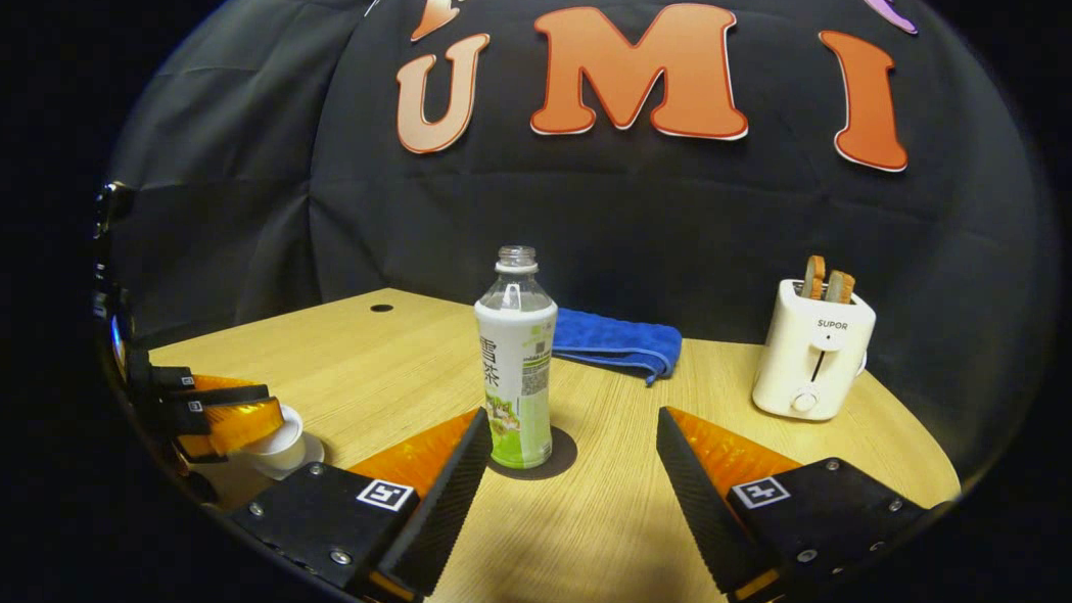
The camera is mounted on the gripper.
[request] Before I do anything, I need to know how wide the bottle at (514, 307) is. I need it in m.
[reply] 0.047 meters.
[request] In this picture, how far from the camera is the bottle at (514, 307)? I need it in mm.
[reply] 201 millimeters.
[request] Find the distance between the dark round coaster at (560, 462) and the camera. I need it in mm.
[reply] 262 millimeters.
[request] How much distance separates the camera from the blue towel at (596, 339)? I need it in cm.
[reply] 50.1 centimeters.
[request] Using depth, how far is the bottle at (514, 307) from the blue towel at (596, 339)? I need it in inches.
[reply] 12.8 inches.
